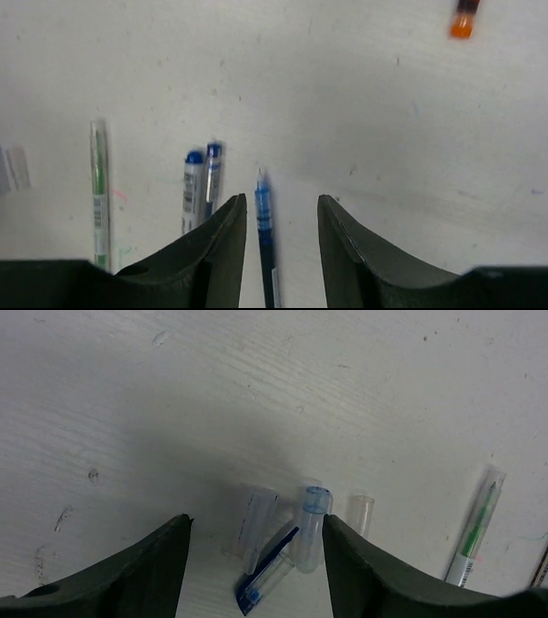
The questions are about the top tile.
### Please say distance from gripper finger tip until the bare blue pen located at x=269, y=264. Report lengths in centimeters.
approximately 9.9 centimeters

